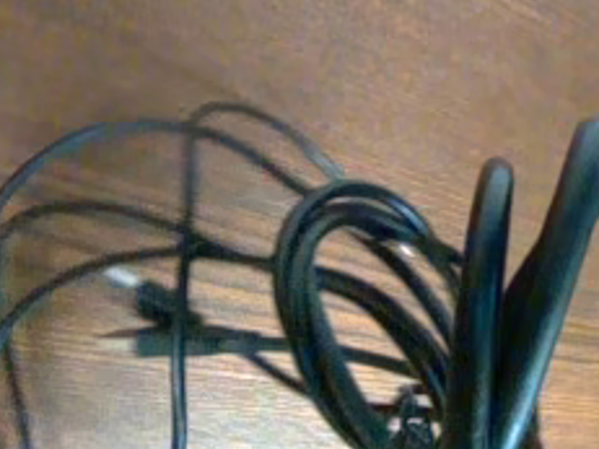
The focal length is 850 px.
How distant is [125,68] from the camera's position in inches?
12.54

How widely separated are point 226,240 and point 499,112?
0.542 ft

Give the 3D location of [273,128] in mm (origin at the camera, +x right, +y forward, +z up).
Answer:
(-9, 351, 39)

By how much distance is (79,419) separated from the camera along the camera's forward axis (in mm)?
309

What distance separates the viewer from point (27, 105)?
11.85 inches

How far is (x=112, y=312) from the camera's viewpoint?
0.32m

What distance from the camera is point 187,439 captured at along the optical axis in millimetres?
329

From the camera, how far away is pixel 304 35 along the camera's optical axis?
35.9cm

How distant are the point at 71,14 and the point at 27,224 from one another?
7.4cm

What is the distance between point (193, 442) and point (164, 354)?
0.04m

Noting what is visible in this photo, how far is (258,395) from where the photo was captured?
13.56 inches

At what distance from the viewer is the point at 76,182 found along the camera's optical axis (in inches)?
12.18

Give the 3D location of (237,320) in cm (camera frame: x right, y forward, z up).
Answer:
(-2.2, 34.1, -3.7)

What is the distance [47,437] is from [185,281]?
6.8 cm

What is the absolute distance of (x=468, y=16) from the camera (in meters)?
0.41

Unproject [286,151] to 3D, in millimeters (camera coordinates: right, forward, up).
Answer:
(-4, 353, 30)

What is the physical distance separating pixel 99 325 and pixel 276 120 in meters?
0.10

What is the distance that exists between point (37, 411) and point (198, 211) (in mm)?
87
